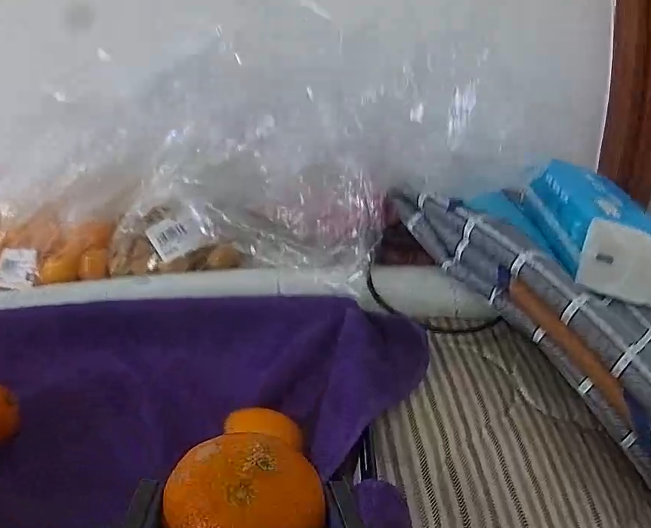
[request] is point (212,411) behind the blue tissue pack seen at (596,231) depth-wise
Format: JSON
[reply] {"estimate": false}
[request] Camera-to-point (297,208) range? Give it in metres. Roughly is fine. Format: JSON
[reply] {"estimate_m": 0.33}
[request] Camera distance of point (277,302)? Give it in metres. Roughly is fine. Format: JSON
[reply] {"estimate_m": 0.28}
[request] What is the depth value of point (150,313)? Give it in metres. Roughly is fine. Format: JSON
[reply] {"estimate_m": 0.28}
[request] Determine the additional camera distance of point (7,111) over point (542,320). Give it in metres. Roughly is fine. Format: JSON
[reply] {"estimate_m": 0.11}
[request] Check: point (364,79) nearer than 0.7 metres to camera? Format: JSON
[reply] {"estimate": true}
